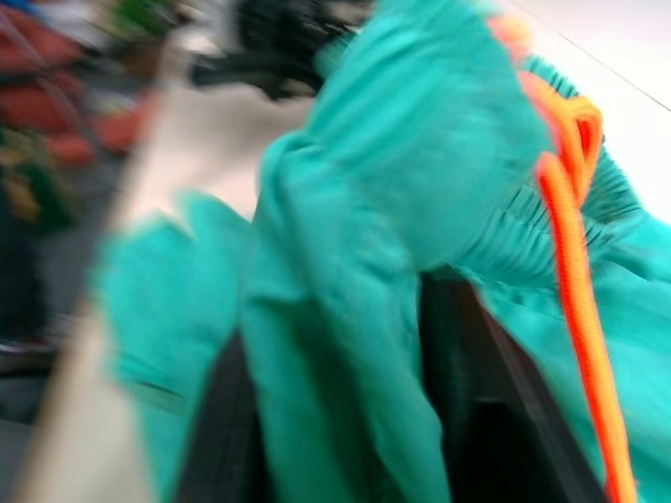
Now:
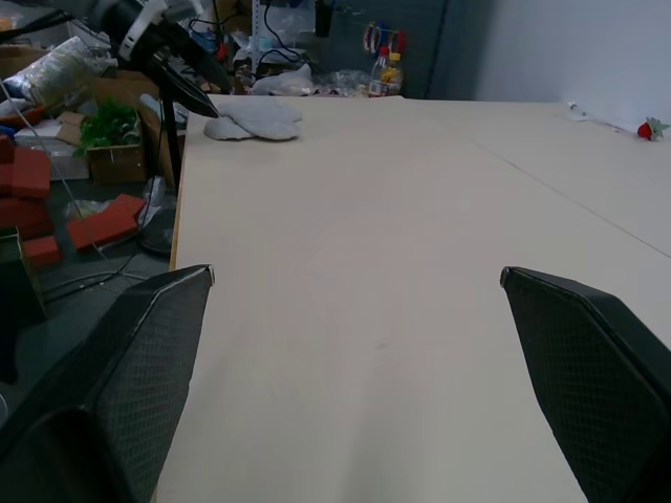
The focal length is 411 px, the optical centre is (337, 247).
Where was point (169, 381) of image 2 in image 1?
on the gripper
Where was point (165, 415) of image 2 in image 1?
on the gripper
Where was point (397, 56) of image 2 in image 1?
out of view
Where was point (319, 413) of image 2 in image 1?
out of view
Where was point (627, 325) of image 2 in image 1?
on the gripper
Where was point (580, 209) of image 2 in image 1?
out of view
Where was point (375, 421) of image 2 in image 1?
out of view
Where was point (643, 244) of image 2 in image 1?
out of view
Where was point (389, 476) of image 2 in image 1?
out of view
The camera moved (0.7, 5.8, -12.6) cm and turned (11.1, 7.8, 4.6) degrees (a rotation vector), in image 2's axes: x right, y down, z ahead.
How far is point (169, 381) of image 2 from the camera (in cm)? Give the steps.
Same point in image 1: it moves with the camera, so can't triangulate
Depth ≈ 7.5 cm
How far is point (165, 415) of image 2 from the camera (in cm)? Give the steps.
Same point in image 1: it moves with the camera, so can't triangulate
Depth ≈ 7.3 cm
